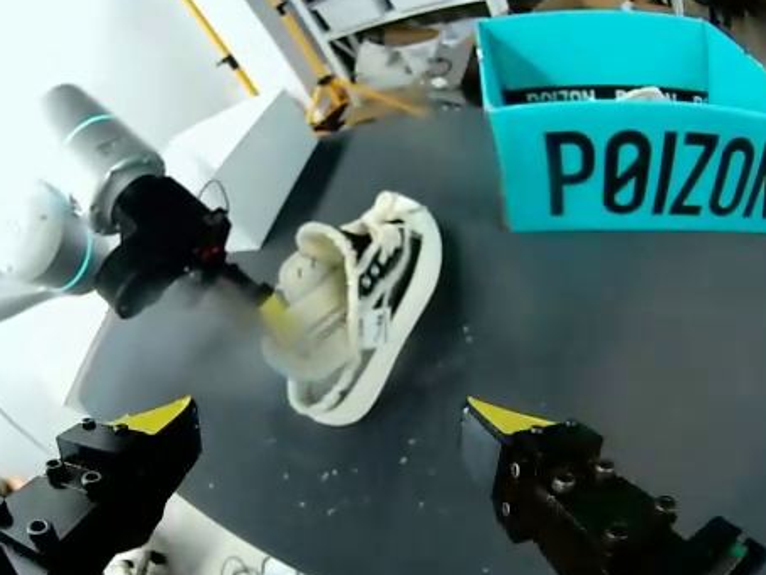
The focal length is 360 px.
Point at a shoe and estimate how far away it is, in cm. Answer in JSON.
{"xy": [358, 282], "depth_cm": 29.5}
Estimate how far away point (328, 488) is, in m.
0.291
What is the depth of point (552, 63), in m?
0.380
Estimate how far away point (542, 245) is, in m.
0.329
